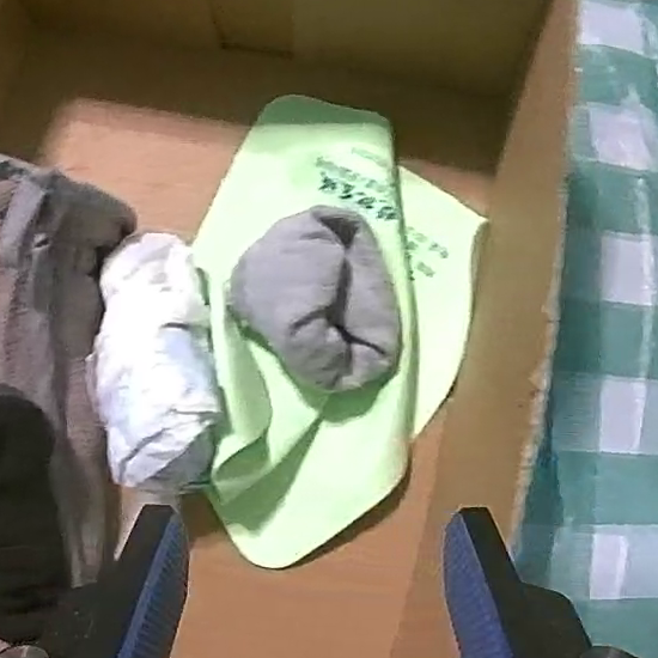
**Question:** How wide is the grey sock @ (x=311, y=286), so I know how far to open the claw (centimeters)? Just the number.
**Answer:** 6.3

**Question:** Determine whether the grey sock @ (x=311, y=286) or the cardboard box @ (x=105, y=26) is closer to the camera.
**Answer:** grey sock

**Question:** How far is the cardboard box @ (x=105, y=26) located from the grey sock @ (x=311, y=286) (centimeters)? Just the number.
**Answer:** 16.6

